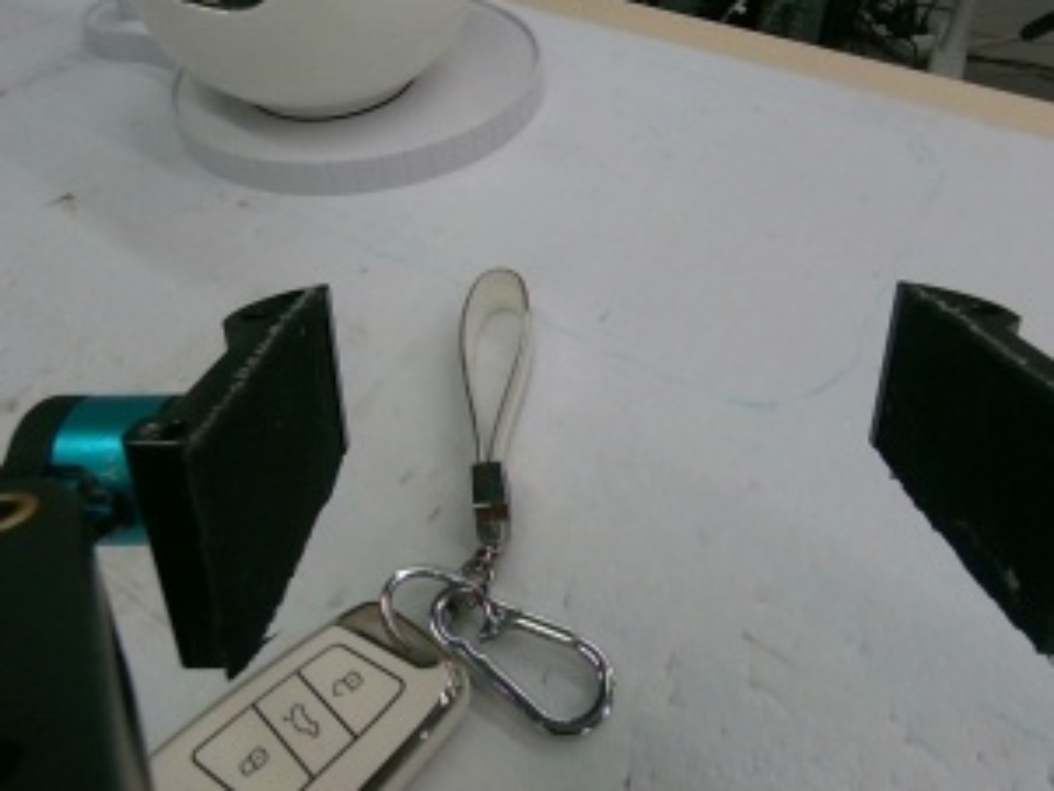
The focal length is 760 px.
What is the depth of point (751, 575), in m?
0.185
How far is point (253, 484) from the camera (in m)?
0.083
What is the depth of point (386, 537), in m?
0.194
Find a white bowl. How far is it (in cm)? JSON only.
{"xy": [320, 50], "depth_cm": 27.0}
